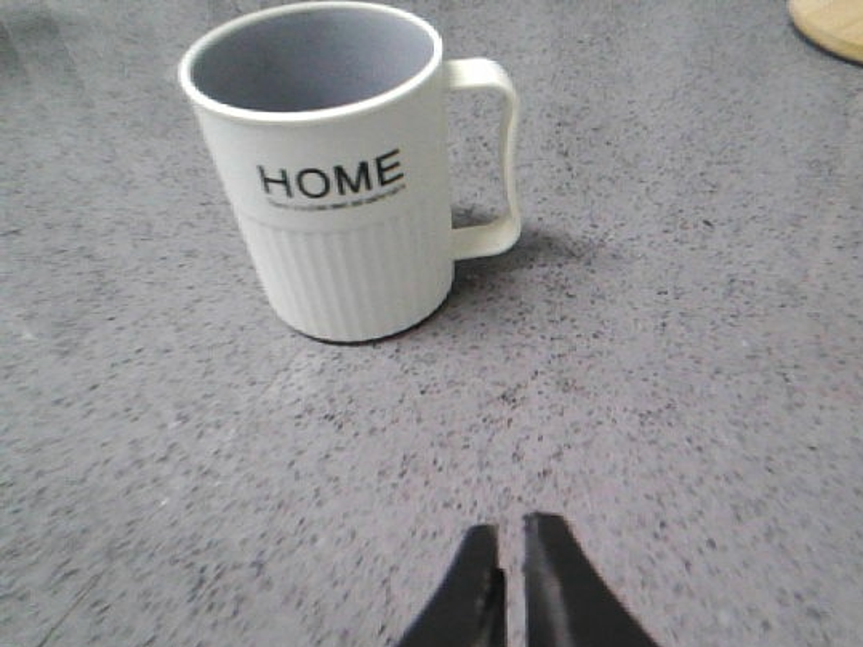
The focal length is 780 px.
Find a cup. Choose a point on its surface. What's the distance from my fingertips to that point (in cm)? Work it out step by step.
Where the fingertips would meet: pixel (523, 581), depth ≈ 11.7 cm
Cup: pixel (317, 96), depth ≈ 27.2 cm
Ahead = object depth − fingertip depth = 27.2 − 11.7 = 15.5 cm
Right of the fingertips ≈ -7.0 cm
Down from the fingertips ≈ -12.5 cm
Straight-line distance = √(ahead² + right² + down²) = √(15.5² + (-7.0)² + (-12.5)²) = 21.1 cm
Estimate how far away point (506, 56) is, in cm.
45.5
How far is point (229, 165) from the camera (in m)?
0.23
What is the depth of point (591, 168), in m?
0.37
